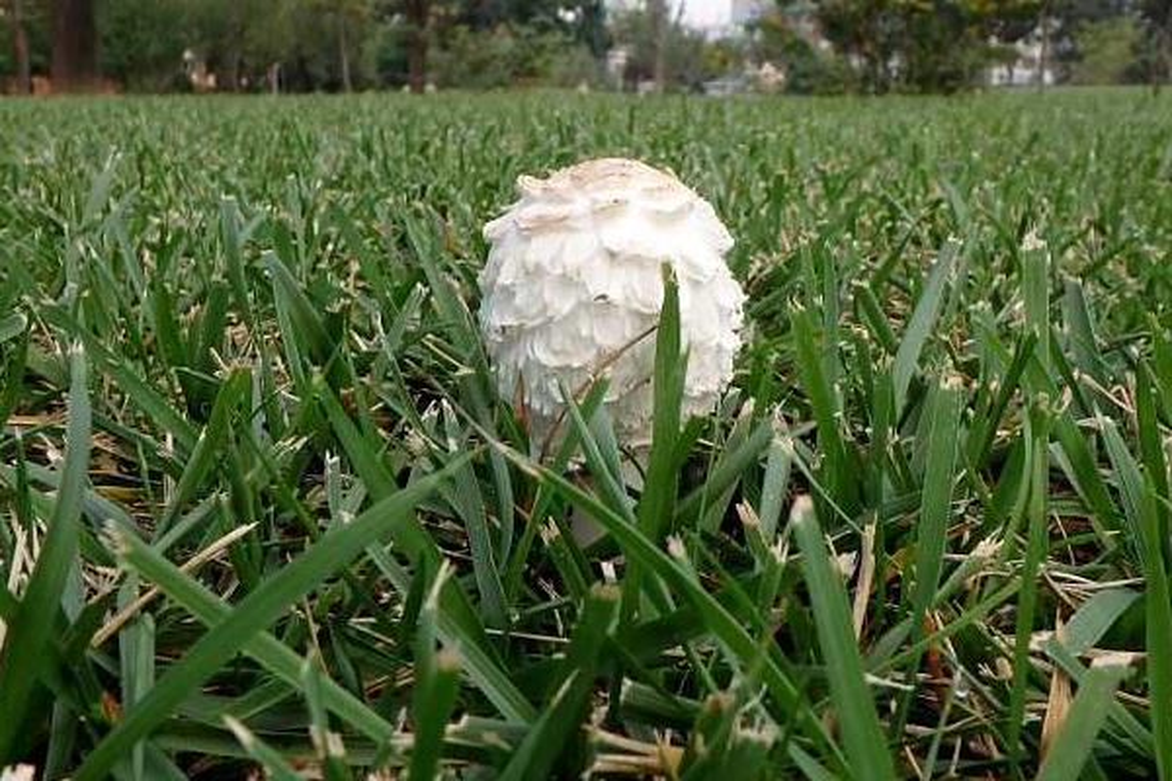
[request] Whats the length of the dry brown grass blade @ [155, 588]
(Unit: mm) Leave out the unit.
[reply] 35
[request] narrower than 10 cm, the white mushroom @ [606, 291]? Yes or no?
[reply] Yes.
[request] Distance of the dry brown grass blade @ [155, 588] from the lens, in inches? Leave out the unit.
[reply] 13.3
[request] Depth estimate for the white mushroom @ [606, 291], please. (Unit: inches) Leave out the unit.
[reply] 14.6
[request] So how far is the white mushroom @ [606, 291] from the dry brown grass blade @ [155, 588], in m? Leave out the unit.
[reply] 0.102
